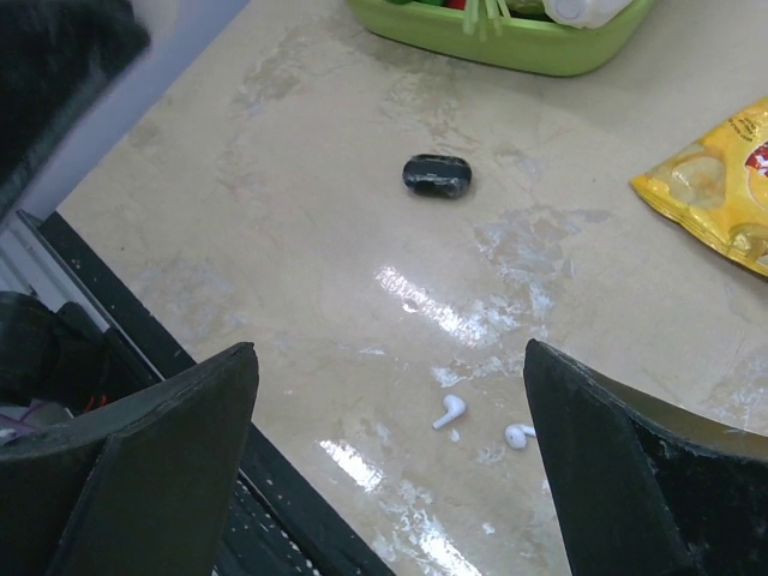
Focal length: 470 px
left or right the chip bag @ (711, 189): right
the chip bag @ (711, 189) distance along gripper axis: 21.8 cm
